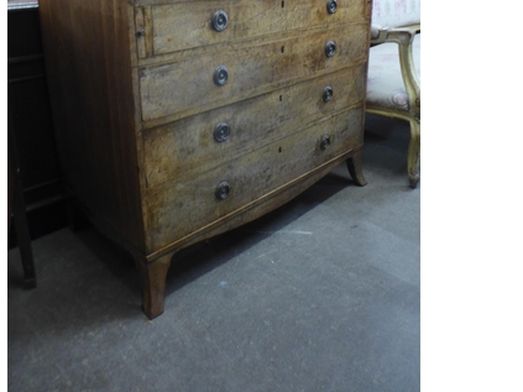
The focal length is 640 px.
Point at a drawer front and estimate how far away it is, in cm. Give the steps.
Pixel: (249, 71)
Opposite edges: (142, 98), (367, 38)
Apparent span = √((367 - 142)² + (98 - 38)²) = 233 px
Physical span ≈ 67.1 cm
Depth = focal length × physical span / apparent span = 640 × 67.1 / 233 = 184.3 cm
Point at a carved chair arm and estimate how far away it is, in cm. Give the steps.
Pixel: (403, 57)
Opposite edges: (395, 29), (419, 106)
Apparent span = √((419 - 395)² + (106 - 29)²) = 81 px
Physical span ≈ 30.3 cm
Depth = focal length × physical span / apparent span = 640 × 30.3 / 81 = 239.4 cm
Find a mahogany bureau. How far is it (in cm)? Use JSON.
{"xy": [197, 58], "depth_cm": 172.5}
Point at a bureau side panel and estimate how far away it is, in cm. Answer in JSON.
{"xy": [85, 61], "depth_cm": 180.7}
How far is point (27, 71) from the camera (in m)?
2.088
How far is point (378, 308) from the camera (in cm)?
185.2
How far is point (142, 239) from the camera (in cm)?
175.5
